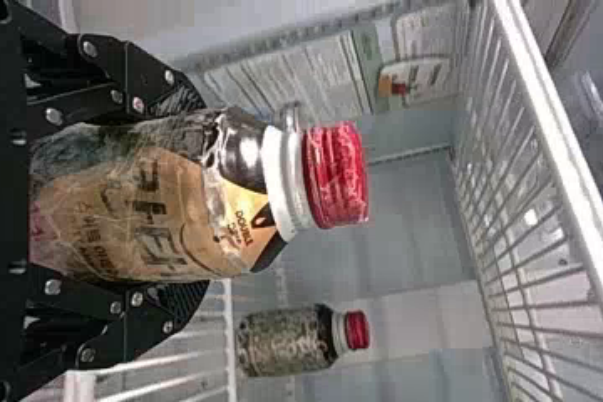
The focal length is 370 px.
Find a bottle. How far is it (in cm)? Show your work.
Pixel: (292, 340)
Endpoints: (237, 348), (368, 330)
Apparent span = √((368 − 237)² + (348 − 330)²) = 132 px
Real span ≈ 13.0 cm
Depth = focal length × real span ÷ apparent span = 370 × 13.0 ÷ 132 = 36.4 cm
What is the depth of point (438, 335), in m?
0.470
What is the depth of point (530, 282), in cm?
28.0
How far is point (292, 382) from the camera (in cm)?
49.0
